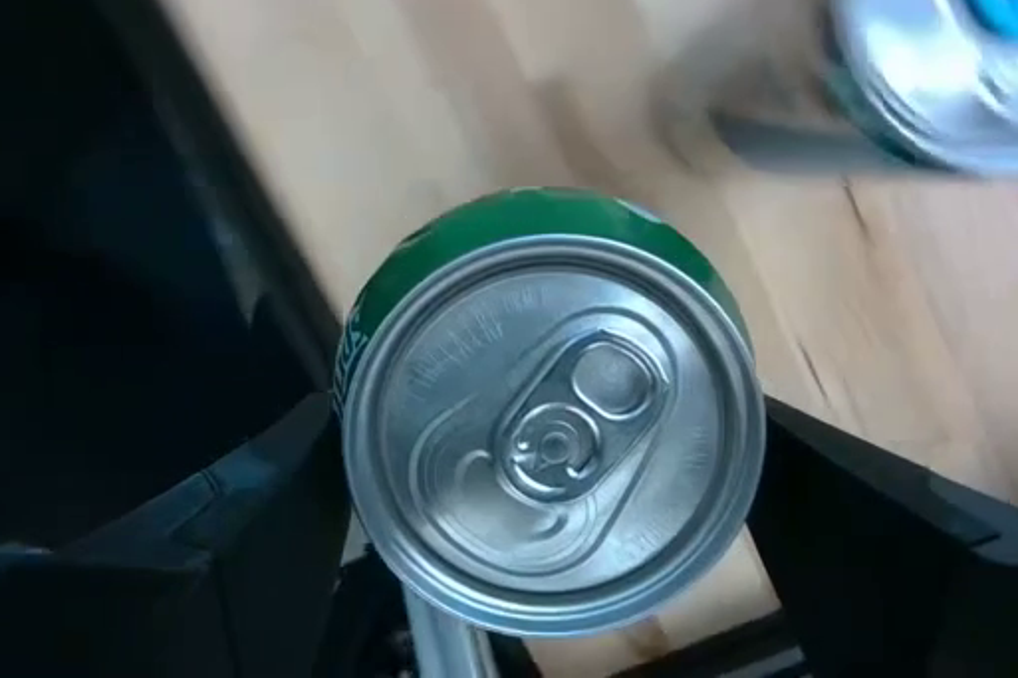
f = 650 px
Q: the can @ column 548, row 397, width
Tell me briefly.
A: 59 mm wide.
Q: What's the z-distance of the lid @ column 989, row 46 from the camera? Tell me briefly.
A: Looks like 93 mm.
Q: For the log: distance between the can @ column 548, row 397 and the lid @ column 989, row 46? Tell me briefly.
A: 82 mm or so.
Q: camera to the can @ column 548, row 397 distance pls
Tell me briefly.
A: 91 mm from the camera.
